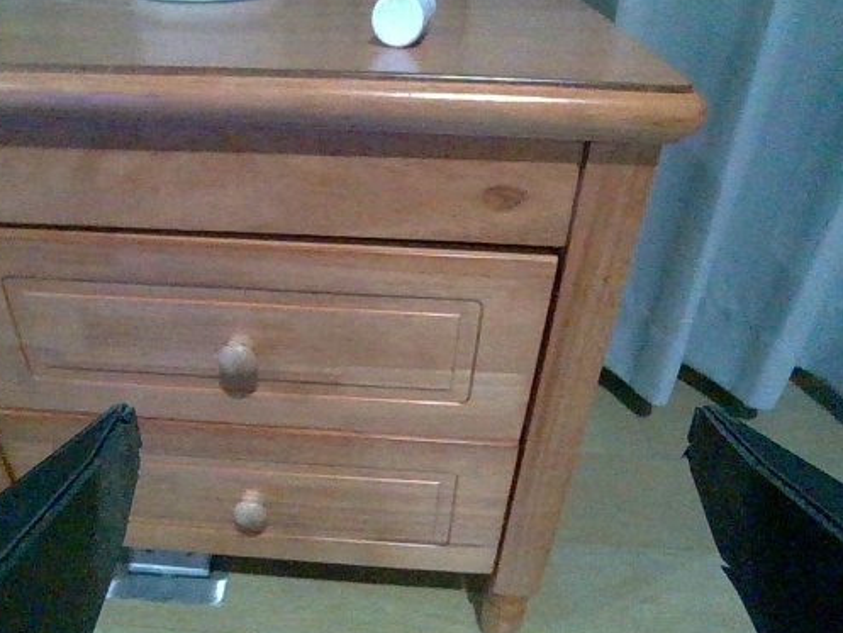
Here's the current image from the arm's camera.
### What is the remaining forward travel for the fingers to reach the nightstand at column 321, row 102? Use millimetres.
Moving straight along its axis, the tool tip reaches the level of the nightstand at column 321, row 102 after 258 mm.

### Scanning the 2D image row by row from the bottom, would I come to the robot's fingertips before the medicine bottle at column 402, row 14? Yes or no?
Yes.

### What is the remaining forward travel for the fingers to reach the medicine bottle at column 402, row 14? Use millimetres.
Moving straight along its axis, the tool tip reaches the level of the medicine bottle at column 402, row 14 after 328 mm.

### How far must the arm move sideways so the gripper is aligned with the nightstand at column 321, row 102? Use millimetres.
Centering the tool tip on the nightstand at column 321, row 102 calls for a sideways translation of 25 mm to the left.

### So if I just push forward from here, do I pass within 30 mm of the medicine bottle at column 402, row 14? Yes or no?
yes

